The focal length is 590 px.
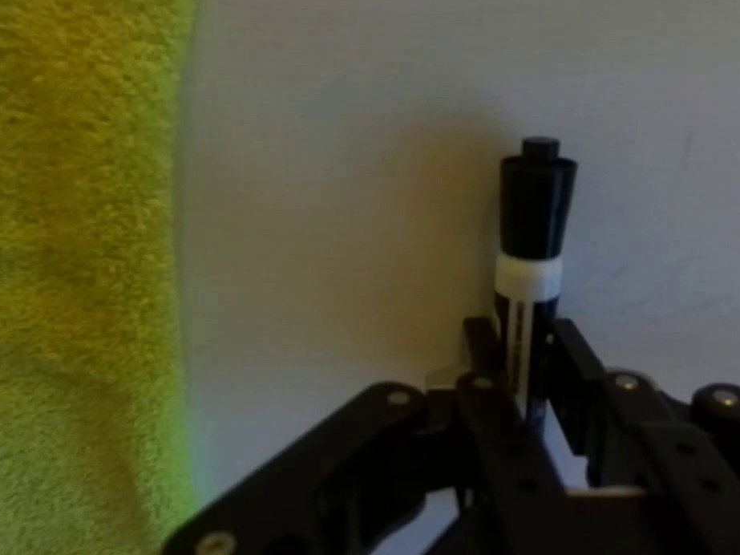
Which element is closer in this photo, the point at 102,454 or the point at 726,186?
the point at 726,186

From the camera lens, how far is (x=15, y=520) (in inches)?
8.50

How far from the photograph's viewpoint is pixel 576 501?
0.289 feet

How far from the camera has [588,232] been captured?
16.2cm

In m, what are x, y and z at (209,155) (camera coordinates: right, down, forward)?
(-0.043, -0.033, 0.164)

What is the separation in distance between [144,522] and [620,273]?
0.583 feet

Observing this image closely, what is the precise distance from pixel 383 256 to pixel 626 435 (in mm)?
87

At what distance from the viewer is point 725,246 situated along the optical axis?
0.159m

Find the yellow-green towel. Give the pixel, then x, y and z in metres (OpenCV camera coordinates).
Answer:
[42,266], at (-0.091, -0.003, 0.171)

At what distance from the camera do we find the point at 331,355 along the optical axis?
18.5cm

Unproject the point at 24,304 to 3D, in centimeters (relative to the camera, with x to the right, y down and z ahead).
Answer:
(-9.8, 0.8, 17.6)

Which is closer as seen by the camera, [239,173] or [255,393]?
[239,173]

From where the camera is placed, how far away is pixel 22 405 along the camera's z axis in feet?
0.633

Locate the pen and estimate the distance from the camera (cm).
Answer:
[535,209], 14.0 cm

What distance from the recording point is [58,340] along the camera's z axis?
179mm

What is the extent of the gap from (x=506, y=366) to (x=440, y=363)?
1.27 inches

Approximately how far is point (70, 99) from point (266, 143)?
0.048 metres

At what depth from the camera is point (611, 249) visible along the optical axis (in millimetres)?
163

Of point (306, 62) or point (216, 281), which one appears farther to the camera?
point (216, 281)
